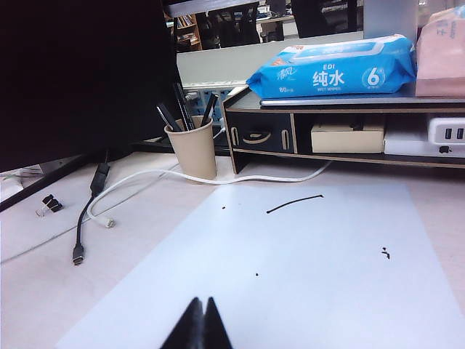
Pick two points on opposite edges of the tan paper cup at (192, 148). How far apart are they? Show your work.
True span ≈ 6.2 cm
Edge pixels: (174, 150), (213, 146)
Span in the image = √((213 − 174)² + (150 − 146)²) = 39 px
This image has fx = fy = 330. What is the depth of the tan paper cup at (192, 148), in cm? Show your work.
Distance = focal length × true span ÷ span in the image = 330 × 6.2 ÷ 39 = 52.5 cm
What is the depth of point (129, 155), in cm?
69.7
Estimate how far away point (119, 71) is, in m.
0.55
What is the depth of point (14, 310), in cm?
34.5
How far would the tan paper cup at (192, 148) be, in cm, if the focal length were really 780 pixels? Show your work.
Distance = focal length × true span ÷ span in the image = 780 × 6.2 ÷ 39 = 124.0 cm
